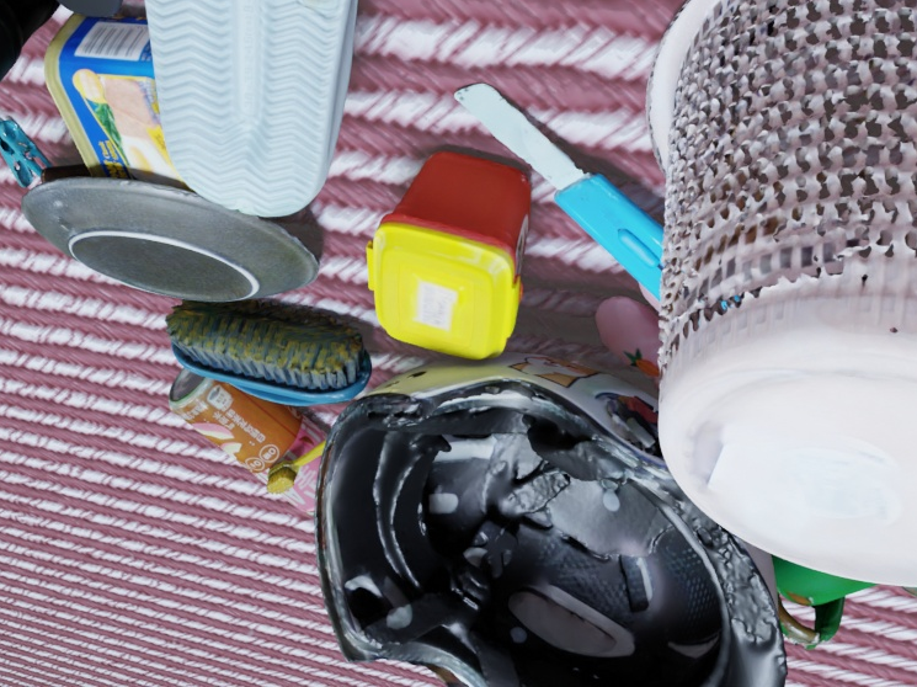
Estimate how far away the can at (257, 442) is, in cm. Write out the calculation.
Edges: (170, 389), (321, 468)
Physical size parallel to the image plane ≈ 12.7 cm
Size in pixels = √((321 − 170)² + (468 − 389)²) = 170 px
Focal length ≈ 1130 px
Depth = focal length × physical size ÷ size in pixels = 1130 × 12.7 ÷ 170 = 84.4 cm
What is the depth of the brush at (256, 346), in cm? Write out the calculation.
Edges: (167, 330), (371, 367)
Physical size parallel to the image plane ≈ 14.0 cm
Size in pixels = √((371 − 167)² + (367 − 330)²) = 207 px
Depth = focal length × physical size ÷ size in pixels = 1130 × 14.0 ÷ 207 = 76.4 cm
